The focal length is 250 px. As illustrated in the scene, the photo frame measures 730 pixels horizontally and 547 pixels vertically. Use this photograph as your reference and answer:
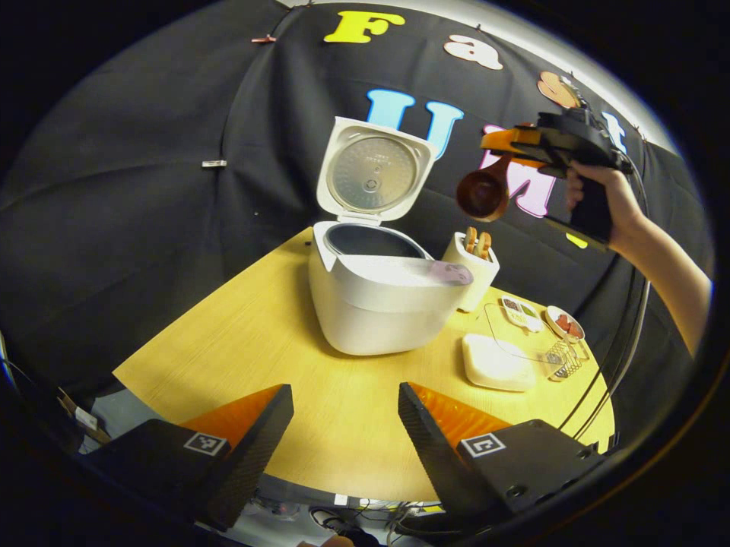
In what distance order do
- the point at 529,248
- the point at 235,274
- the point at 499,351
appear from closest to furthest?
1. the point at 499,351
2. the point at 529,248
3. the point at 235,274

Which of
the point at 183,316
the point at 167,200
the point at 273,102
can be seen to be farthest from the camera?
the point at 273,102

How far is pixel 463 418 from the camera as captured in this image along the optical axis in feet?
0.306

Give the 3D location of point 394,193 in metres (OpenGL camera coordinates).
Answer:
(0.068, 0.204, -0.518)

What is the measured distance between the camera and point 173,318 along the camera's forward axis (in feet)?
2.318

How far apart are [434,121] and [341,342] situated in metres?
0.800

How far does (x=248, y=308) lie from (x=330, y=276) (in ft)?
0.663

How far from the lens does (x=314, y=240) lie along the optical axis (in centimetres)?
44.2

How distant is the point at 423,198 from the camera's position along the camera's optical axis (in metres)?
0.766

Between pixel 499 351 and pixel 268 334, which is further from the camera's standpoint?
pixel 499 351

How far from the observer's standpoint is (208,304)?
15.46 inches

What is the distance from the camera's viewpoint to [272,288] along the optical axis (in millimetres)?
496

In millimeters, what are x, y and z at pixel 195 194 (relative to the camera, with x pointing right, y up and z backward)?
(-572, 314, -643)

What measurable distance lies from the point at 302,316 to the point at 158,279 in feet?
1.964

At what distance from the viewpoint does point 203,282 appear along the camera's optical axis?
2.673 ft

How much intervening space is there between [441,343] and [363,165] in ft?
1.458

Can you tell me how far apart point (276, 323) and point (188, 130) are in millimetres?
740

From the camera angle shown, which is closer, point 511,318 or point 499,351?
point 499,351

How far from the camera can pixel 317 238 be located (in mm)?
431

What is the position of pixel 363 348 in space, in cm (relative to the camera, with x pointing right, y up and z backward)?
(0.0, -13.2, -36.1)

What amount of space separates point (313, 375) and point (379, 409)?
115mm

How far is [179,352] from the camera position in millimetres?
276

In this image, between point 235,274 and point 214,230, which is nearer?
point 214,230
